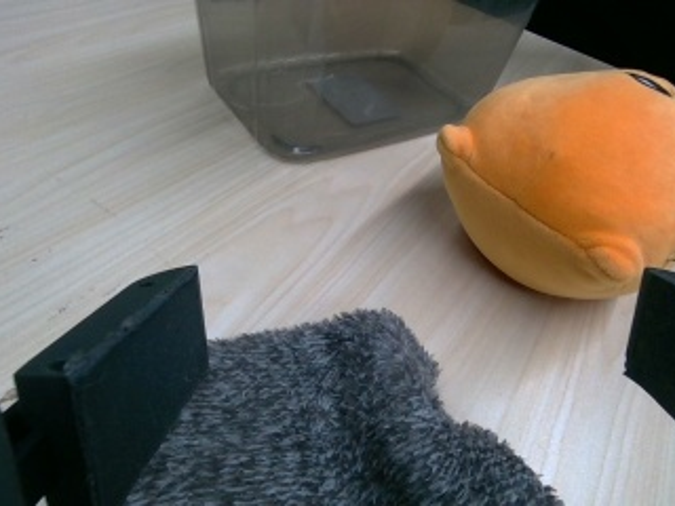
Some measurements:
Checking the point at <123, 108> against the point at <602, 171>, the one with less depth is the point at <602, 171>.
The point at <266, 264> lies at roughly 238mm from the camera.
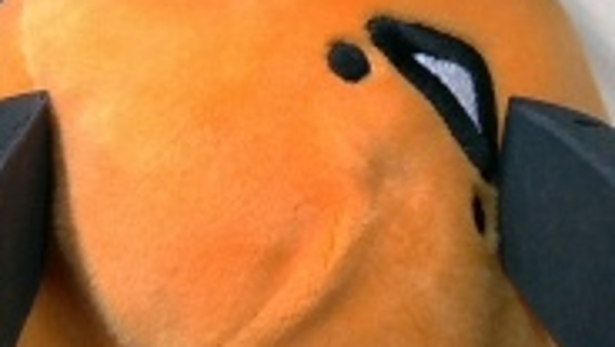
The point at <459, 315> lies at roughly 87mm from the camera.
